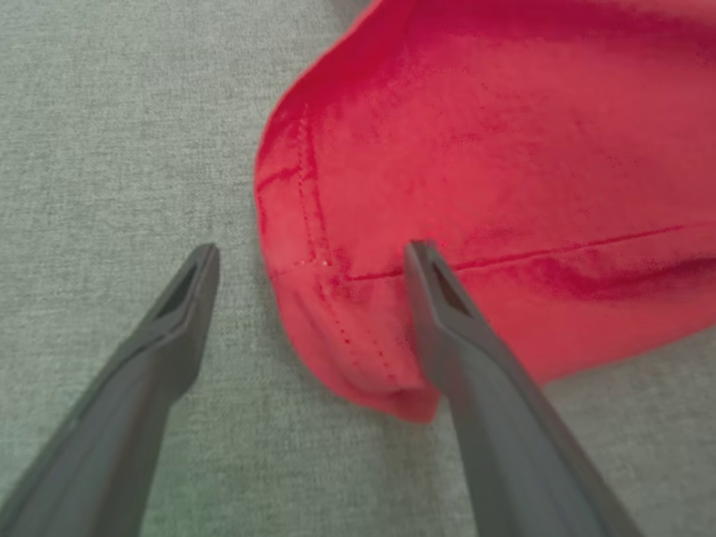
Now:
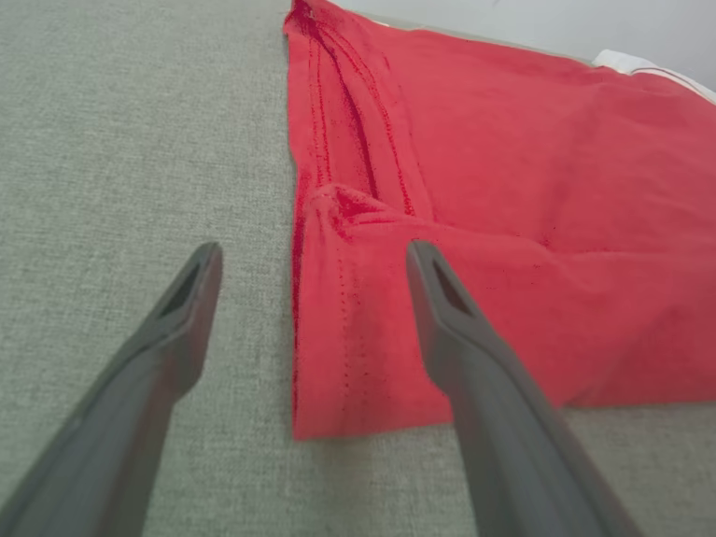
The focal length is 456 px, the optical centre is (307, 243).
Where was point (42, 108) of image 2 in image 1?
out of view
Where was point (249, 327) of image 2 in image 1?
[199, 203]
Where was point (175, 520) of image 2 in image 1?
hidden
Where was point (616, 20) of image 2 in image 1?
out of view
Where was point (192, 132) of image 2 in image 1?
[125, 28]
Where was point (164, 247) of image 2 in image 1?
[104, 142]
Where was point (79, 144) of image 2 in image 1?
[8, 60]
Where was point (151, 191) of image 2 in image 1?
[86, 91]
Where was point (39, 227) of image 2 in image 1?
out of view
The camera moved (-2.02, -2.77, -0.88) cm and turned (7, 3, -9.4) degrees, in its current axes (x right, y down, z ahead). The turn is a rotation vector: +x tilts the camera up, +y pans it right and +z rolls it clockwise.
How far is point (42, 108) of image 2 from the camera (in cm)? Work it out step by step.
In image 1: out of view, so can't triangulate
Depth ≈ 19.3 cm
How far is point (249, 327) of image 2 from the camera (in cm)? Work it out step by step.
In image 1: (199, 203)
Lens distortion: small
Corrected for the turn = (199, 203) rotated by (-7, -3, 9.4) degrees = (178, 239)
Parallax in y = 239 − 327 = -88 px
Pixels from centre = 239 − 243 = -4 px
Depth = (focal length × move down − pixels from centre × move ahead) / parallax = (456 × (-2.77) − (-4) × (-0.88)) / (-88) = (-1263.12 − 3.52) / (-88) = -1266.64 / (-88) = 14.4 cm
